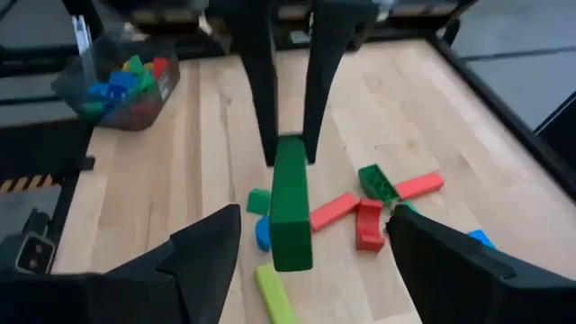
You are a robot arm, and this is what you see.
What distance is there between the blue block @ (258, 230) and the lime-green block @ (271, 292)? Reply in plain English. The real-world distance between the blue block @ (258, 230) and the lime-green block @ (271, 292) is approximately 7.5 cm.
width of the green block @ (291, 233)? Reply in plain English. The physical width of the green block @ (291, 233) comes out to 1.3 cm.
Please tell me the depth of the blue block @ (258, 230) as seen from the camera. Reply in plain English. In camera coordinates, the blue block @ (258, 230) has a depth of 36.7 cm.
